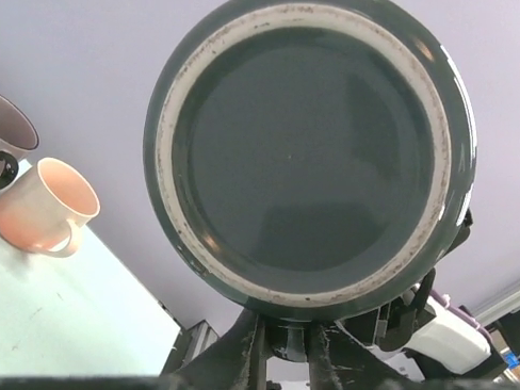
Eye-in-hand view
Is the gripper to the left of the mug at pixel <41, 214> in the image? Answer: no
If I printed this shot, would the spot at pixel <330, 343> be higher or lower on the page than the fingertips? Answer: lower
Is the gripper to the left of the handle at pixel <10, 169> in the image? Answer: no
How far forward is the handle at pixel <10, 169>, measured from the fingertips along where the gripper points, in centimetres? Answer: approximately 27.9 centimetres
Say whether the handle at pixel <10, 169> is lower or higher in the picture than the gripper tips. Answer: higher
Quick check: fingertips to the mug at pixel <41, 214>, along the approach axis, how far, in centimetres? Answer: approximately 25.1 centimetres
